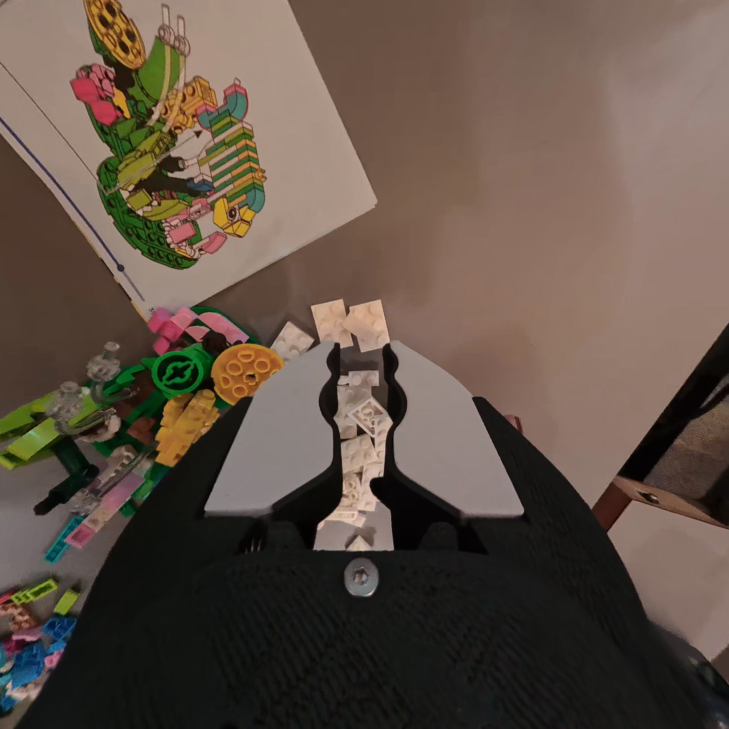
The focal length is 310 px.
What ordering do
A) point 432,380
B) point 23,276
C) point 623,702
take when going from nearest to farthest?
point 623,702, point 432,380, point 23,276

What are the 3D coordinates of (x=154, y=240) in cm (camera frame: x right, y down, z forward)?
(-9.8, -5.8, 14.2)

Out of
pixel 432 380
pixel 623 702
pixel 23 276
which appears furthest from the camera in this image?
pixel 23 276

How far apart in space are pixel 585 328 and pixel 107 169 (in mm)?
237

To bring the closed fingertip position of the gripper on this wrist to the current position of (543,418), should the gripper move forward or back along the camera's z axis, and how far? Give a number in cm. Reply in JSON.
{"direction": "forward", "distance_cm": 3.0}

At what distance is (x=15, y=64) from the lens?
0.120 metres

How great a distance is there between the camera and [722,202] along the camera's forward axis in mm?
140

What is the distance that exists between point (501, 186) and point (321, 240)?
0.278ft

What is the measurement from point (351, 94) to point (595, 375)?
0.180m

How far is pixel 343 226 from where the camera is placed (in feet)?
0.465

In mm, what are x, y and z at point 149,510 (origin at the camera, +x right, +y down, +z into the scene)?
(-45, 30, 64)

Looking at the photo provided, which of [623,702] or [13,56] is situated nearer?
[623,702]

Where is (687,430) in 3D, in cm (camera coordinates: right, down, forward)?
(27.6, 5.6, 26.2)

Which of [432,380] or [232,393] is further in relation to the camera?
[232,393]

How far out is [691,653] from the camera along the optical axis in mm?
214

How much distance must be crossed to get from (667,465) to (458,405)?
25.1cm

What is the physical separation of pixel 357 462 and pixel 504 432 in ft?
0.343

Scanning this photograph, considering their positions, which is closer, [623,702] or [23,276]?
[623,702]

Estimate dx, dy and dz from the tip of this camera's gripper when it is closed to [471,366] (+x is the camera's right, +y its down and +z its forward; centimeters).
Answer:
(5.8, 0.9, 2.0)

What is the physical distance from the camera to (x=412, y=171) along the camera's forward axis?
135mm

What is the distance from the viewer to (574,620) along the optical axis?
0.045m

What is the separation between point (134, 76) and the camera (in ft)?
0.402

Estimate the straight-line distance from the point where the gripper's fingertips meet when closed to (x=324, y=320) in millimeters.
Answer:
25

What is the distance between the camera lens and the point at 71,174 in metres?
0.133

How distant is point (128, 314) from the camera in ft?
0.503

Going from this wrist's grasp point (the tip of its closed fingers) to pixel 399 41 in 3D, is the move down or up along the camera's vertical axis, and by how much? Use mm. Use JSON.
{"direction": "up", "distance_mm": 119}

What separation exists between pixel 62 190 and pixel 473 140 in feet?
0.595
